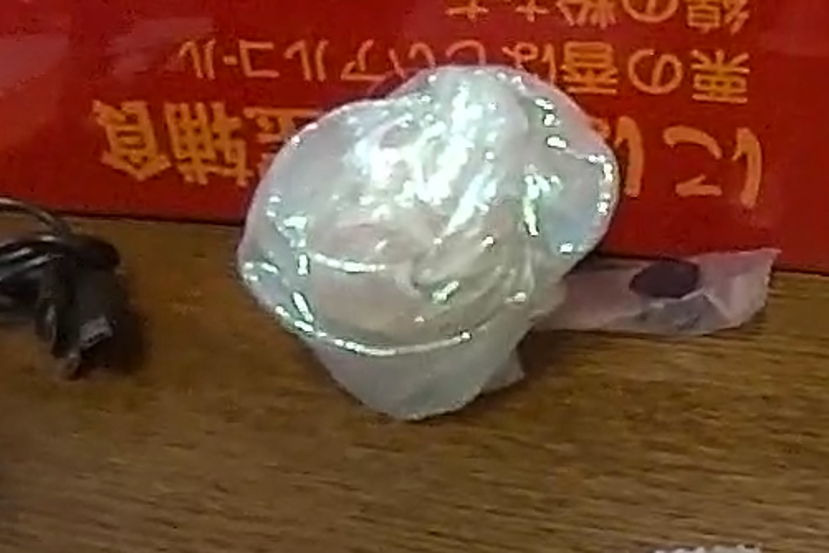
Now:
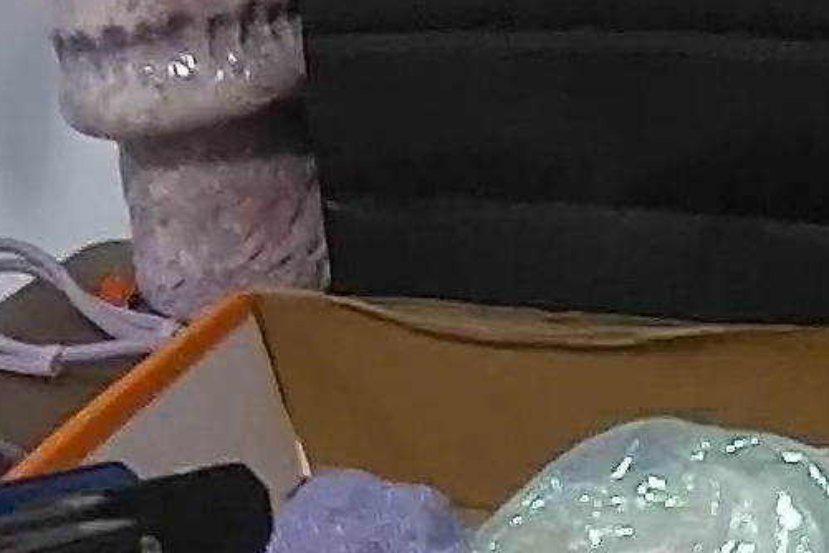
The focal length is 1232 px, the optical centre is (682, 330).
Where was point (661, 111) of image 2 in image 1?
out of view
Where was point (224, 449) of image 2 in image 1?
out of view
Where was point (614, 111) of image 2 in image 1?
out of view
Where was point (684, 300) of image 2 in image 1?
out of view
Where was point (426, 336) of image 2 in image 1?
out of view
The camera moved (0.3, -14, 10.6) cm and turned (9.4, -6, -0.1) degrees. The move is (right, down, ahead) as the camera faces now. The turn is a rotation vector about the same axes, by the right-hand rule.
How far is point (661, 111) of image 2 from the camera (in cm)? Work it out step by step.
Match in image 1: out of view, so can't triangulate
Depth by eye ~ 41.2 cm
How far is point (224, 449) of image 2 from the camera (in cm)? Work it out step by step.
Match in image 1: out of view, so can't triangulate
Depth by eye ~ 35.7 cm
